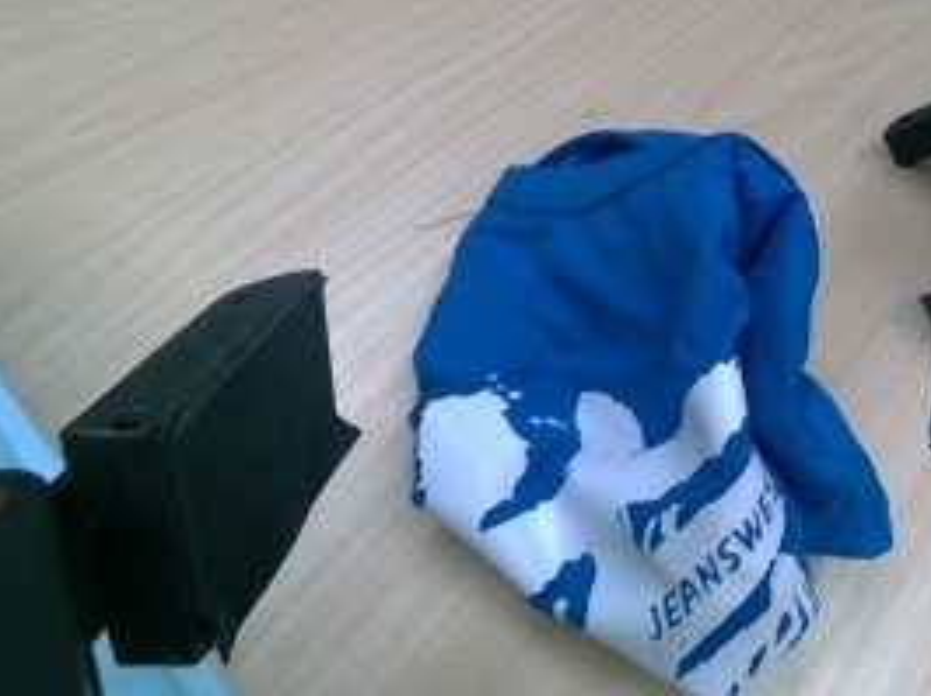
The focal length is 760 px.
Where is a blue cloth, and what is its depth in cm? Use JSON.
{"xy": [645, 470], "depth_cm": 20.5}
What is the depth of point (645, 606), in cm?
18.9
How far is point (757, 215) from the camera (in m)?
0.220
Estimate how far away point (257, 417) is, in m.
0.077
